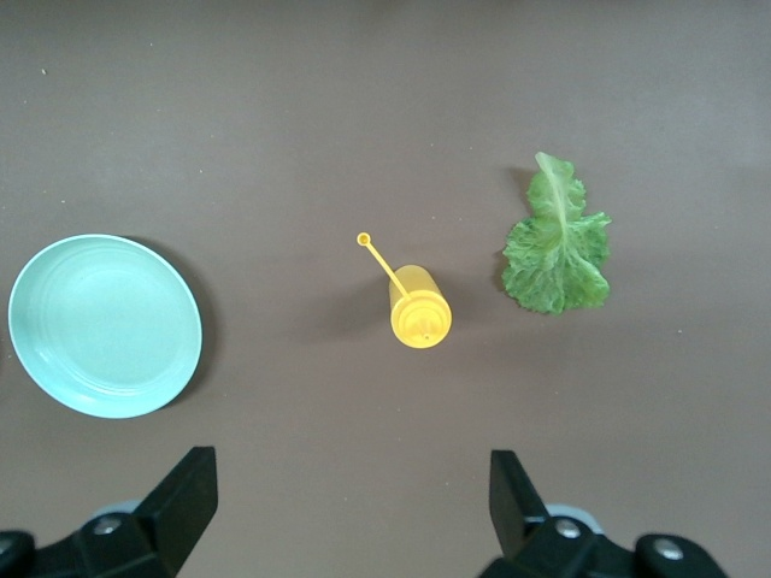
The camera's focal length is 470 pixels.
Question: Which side edge of the image is the green lettuce leaf @ (x=555, y=252) not nearer to than the yellow squeeze bottle @ (x=422, y=316), left or right?
Answer: left

Question: Listing the green lettuce leaf @ (x=555, y=252) and the yellow squeeze bottle @ (x=422, y=316) by position from left to right, someone accidentally reversed the order. Which ended up first, the green lettuce leaf @ (x=555, y=252) or the yellow squeeze bottle @ (x=422, y=316)?
Answer: the green lettuce leaf

Question: Is it false that the mint-green plate @ (x=105, y=319) sits right of the photo's centre?
Answer: yes

